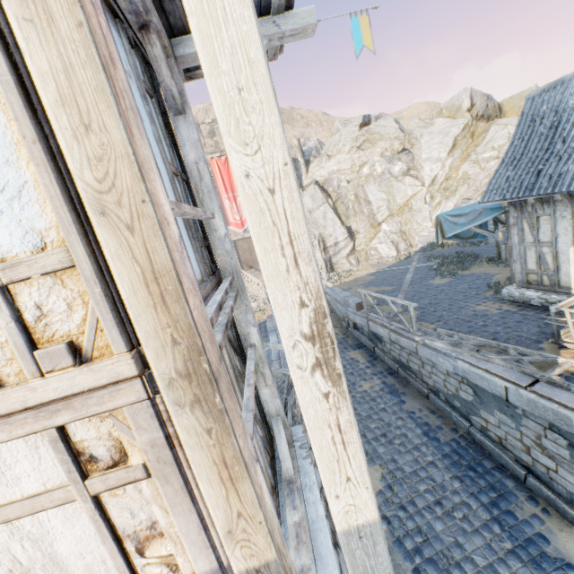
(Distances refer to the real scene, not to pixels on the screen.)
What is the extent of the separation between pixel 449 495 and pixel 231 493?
7.44m

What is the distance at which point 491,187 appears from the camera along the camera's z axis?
30.8ft

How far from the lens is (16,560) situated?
164 cm

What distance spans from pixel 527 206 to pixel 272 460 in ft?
33.1

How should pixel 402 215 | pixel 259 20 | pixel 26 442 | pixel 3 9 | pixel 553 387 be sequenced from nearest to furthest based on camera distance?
pixel 3 9
pixel 26 442
pixel 259 20
pixel 553 387
pixel 402 215

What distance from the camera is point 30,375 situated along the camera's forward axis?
4.64ft

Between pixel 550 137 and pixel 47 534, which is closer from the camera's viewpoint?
pixel 47 534

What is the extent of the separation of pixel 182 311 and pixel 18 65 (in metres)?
1.23

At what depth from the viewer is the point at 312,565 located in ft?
9.86

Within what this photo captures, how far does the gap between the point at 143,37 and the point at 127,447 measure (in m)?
3.71

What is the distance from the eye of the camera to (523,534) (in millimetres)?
5680

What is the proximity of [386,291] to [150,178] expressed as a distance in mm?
14239

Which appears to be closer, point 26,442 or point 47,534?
point 26,442

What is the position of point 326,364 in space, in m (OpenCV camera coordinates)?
(0.19, 0.38, 1.40)

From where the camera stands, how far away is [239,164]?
1.19m

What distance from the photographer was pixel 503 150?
2434 cm

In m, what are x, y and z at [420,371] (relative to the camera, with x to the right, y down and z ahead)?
(4.25, 2.71, 9.16)

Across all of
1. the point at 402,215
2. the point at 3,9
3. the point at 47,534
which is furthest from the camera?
the point at 402,215

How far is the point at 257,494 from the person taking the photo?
59.7 inches

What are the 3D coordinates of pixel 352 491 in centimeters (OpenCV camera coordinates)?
(35, 111, 156)

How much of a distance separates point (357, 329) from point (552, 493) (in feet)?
25.0

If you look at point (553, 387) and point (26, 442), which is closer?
point (26, 442)

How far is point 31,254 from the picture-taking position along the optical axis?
1346mm
